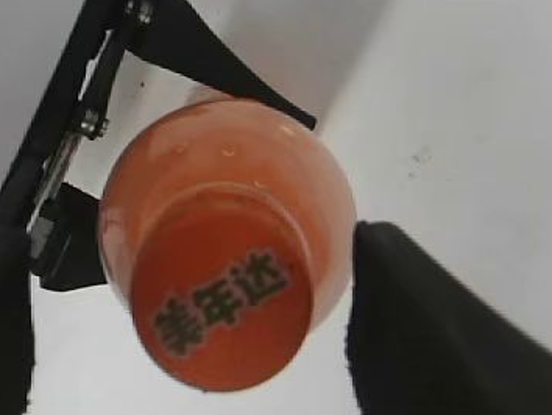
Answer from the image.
### The spot at (429, 329) — depth? No need to be exact. Tell me briefly.
9 cm from the camera.

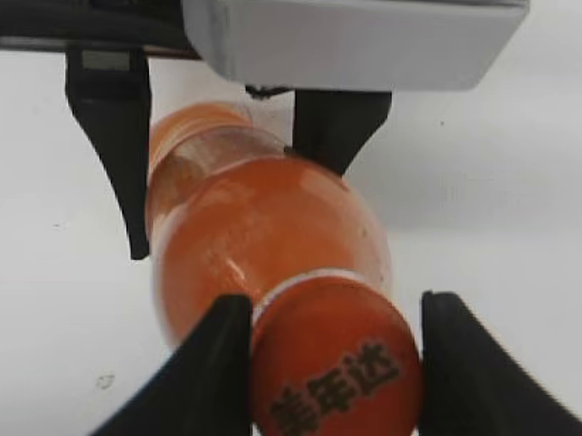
### The spot at (74, 196) — depth? No need to be exact. Tell me briefly.
34 cm from the camera.

